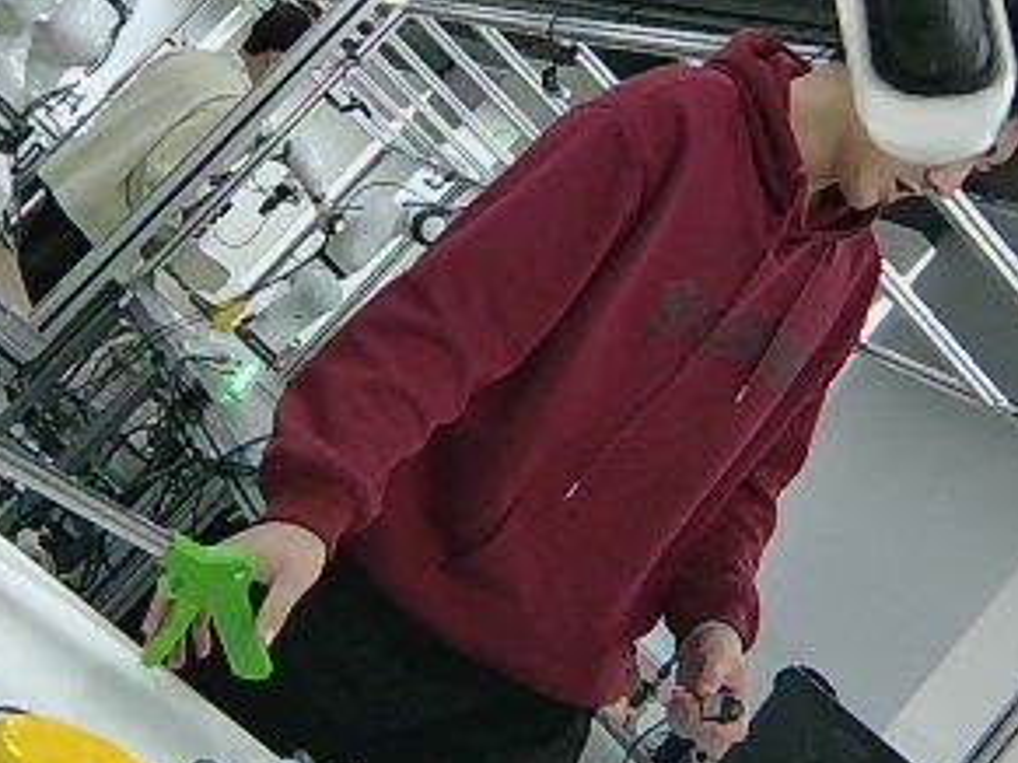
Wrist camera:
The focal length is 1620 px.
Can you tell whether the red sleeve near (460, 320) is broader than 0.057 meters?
yes
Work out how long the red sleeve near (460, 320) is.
Roughly 47.4 centimeters at its longest.
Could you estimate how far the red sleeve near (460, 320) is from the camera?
Its depth is about 144.0 centimeters.
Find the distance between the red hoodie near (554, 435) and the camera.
Depth: 148.5 centimeters.
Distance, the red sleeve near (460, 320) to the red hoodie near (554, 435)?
Somewhere around 14.8 centimeters.
